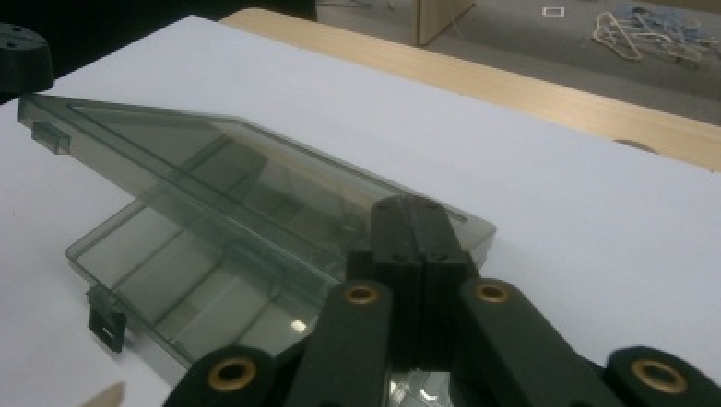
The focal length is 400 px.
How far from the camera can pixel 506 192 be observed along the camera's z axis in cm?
28.3

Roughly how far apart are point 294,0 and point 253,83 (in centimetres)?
111.1

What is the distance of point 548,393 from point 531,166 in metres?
0.277

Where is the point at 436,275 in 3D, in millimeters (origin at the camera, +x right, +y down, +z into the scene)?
(15, 14, 77)

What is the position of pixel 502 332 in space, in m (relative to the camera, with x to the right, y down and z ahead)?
(0.022, 0.020, 0.060)

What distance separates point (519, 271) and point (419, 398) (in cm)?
9.7

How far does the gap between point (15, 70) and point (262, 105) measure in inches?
8.64

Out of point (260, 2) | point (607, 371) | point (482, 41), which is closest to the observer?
point (607, 371)

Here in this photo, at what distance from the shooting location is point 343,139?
0.335 meters

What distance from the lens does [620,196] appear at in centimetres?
27.3

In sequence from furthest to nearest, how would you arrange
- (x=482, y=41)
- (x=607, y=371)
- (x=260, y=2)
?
(x=482, y=41) → (x=260, y=2) → (x=607, y=371)

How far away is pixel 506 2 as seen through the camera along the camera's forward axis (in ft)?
6.574

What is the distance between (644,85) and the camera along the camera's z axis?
1.456m

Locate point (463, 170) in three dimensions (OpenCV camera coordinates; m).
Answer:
(0.078, -0.025, 0.301)

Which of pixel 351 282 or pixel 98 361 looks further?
pixel 98 361

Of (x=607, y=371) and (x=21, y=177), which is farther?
(x=21, y=177)

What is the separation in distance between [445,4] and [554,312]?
1.818 metres

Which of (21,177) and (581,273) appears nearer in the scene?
(581,273)

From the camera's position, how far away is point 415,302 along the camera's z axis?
79mm

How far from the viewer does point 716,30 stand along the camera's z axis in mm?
1670

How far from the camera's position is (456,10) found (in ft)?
6.108

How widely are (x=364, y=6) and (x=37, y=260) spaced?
209.5 centimetres

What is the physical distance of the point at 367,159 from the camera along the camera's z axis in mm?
316
